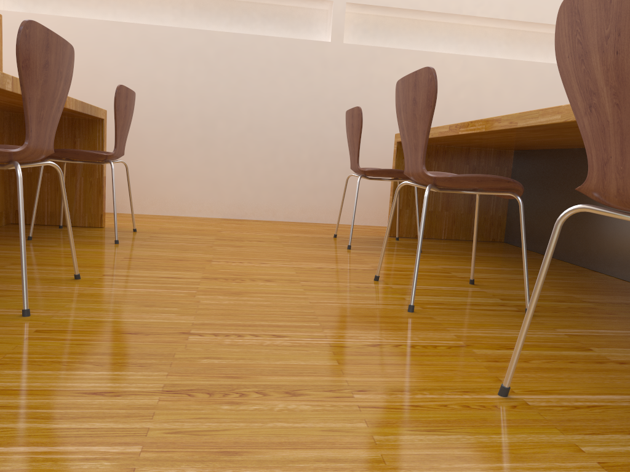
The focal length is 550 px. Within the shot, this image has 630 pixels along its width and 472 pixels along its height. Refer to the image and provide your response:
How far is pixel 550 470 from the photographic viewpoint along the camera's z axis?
0.75 meters

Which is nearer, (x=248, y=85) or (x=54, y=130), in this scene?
(x=54, y=130)

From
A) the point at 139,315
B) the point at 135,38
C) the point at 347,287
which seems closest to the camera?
the point at 139,315

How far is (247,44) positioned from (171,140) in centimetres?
79

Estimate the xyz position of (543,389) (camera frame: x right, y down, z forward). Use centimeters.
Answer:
(44, 29, 104)

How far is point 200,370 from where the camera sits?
1.03 m

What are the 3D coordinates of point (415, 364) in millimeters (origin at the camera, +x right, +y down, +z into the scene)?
(210, 267, 1136)

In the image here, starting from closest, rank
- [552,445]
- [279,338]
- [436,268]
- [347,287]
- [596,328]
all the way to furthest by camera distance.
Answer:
[552,445] → [279,338] → [596,328] → [347,287] → [436,268]

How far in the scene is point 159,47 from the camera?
3.47m

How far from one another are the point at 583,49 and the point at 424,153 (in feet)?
2.60

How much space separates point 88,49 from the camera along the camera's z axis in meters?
3.42

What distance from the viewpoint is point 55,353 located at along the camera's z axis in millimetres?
1064

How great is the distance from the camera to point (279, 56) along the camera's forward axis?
3575mm

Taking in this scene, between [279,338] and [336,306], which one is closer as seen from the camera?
[279,338]

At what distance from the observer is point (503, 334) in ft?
4.58

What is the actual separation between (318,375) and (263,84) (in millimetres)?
2861

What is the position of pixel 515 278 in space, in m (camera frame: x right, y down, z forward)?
(0.80, 0.17, 2.18)

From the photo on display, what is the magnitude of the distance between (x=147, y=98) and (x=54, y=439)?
3.08 meters

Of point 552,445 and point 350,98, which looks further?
point 350,98

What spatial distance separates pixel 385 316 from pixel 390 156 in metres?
2.42

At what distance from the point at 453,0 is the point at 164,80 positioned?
6.53ft

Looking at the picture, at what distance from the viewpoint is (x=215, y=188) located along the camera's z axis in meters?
3.64

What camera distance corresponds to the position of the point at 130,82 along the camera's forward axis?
137 inches
